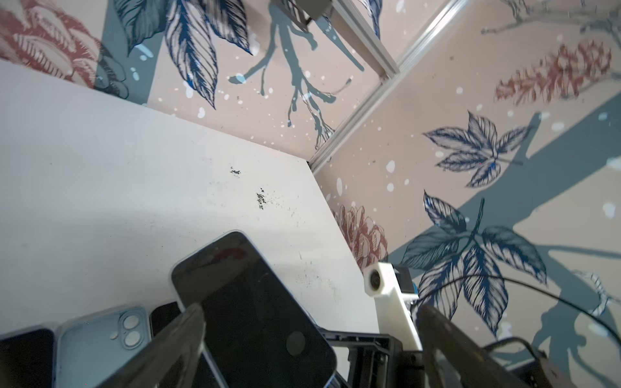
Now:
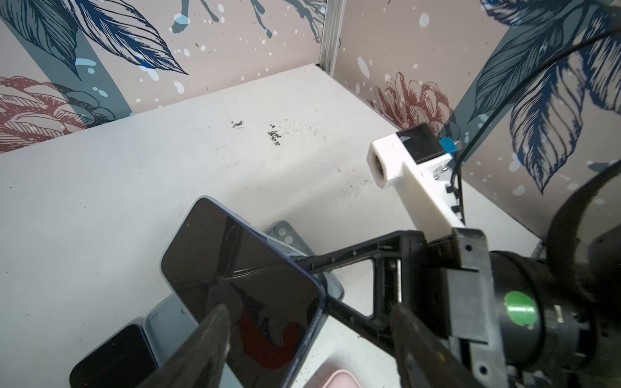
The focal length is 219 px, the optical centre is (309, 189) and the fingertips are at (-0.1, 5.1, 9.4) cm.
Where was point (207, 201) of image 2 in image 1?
[243, 237]
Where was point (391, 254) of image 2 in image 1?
[383, 350]
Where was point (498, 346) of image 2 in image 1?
out of view
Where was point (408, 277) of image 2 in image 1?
[392, 372]
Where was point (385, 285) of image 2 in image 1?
[372, 373]
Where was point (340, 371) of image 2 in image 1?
out of view
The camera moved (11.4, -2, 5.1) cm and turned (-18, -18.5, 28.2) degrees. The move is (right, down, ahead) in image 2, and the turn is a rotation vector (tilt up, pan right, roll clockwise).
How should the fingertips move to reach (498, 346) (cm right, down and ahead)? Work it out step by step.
In image 1: out of view, so can't triangulate
Depth: about 8.9 cm
Right of the camera: about 7.7 cm
Down from the camera: about 6.0 cm
From the fingertips = (right, down, depth) - fingertips = (7.7, 6.0, 8.9) - (-0.1, 5.1, 9.4) = (7.8, 0.9, -0.5) cm
If I closed now, would that point be between the fingertips? no
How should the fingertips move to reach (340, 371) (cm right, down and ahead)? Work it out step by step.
In image 1: out of view, so can't triangulate
Depth: about 24.8 cm
Right of the camera: about 3.5 cm
Down from the camera: about 19.3 cm
From the fingertips = (right, down, depth) - fingertips = (3.5, 19.3, 24.8) - (-0.1, 5.1, 9.4) = (3.6, 14.2, 15.4) cm
If I closed now, would that point be between the fingertips? no
